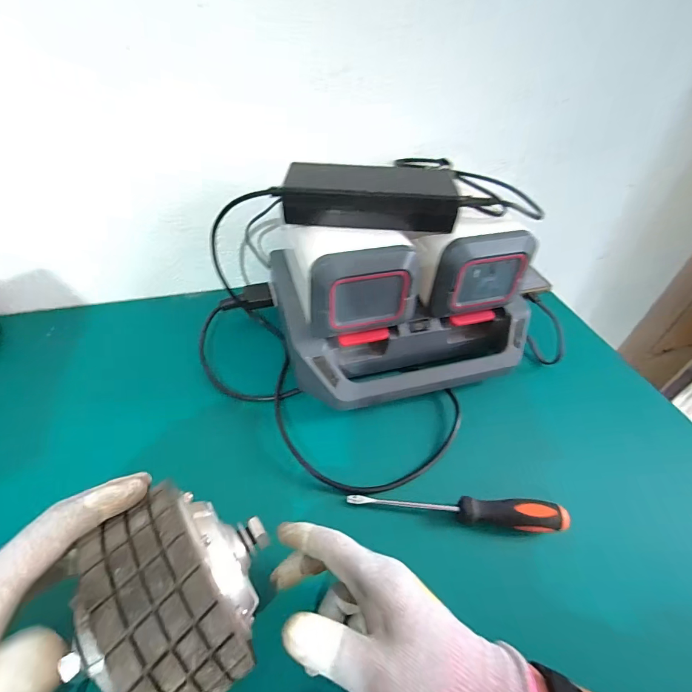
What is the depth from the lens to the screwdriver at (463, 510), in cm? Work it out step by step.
Opposite edges: (347, 496), (569, 523)
Real size across the view ≈ 20.1 cm
Size in the image = √((569 - 347)² + (523 - 496)²) = 224 px
Focal length ≈ 370 px
Depth = focal length × real size / size in the image = 370 × 20.1 / 224 = 33.2 cm
